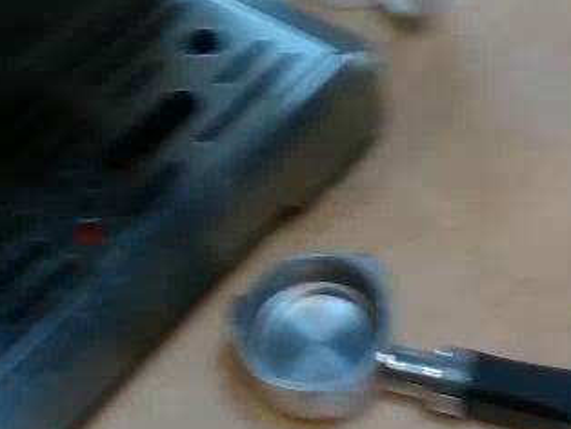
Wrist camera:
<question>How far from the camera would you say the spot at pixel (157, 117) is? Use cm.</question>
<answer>I'd estimate 46.5 cm.</answer>
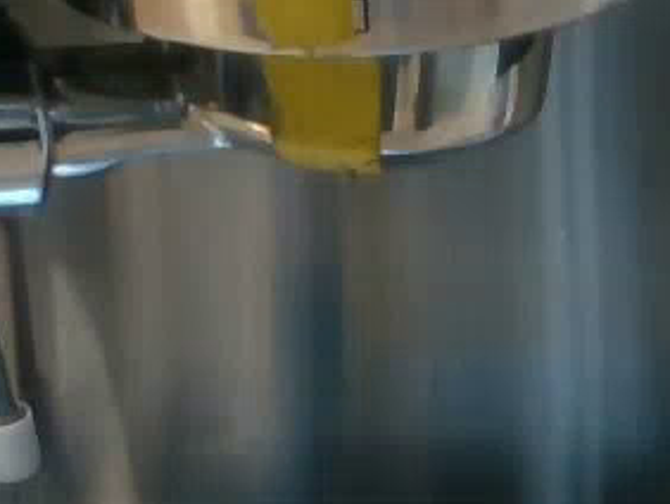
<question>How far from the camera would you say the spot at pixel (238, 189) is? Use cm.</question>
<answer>I'd estimate 28.6 cm.</answer>
